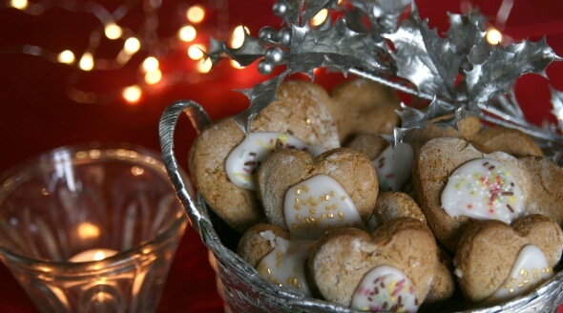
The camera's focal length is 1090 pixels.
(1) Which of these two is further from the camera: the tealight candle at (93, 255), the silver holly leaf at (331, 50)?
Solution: the tealight candle
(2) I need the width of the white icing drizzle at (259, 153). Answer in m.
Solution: 0.026m
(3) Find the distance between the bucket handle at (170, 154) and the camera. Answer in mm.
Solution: 470mm
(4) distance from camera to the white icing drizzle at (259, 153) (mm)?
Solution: 493mm
